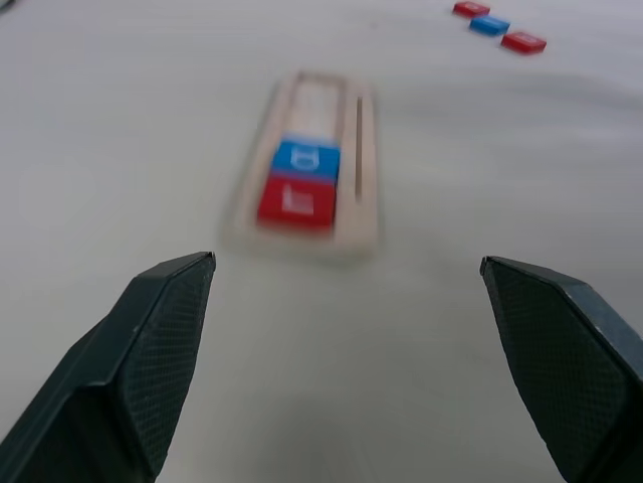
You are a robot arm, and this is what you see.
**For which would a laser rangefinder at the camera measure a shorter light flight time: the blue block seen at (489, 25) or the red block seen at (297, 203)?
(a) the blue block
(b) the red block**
b

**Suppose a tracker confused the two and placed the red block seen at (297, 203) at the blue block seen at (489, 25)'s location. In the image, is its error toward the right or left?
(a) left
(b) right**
b

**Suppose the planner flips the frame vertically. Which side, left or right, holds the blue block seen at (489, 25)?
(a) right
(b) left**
a

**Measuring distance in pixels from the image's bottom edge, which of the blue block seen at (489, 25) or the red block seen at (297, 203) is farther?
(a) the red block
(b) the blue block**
b

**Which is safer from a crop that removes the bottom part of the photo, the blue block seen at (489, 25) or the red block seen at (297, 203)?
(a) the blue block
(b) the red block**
a

